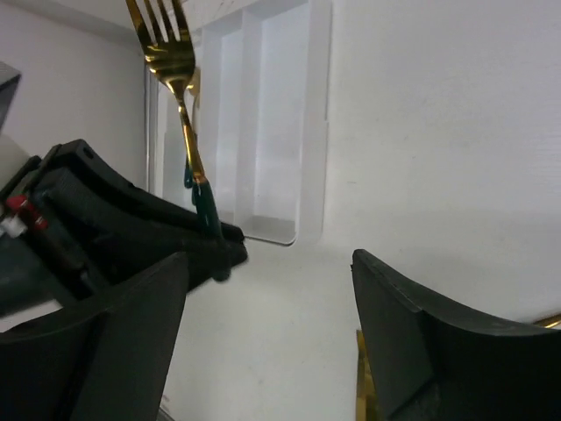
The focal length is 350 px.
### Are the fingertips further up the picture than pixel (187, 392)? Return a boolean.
True

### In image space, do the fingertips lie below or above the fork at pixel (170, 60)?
Below

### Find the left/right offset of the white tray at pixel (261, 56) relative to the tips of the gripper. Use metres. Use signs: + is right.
-0.018

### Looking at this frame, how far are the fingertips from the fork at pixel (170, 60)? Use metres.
0.133

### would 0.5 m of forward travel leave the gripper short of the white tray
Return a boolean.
False

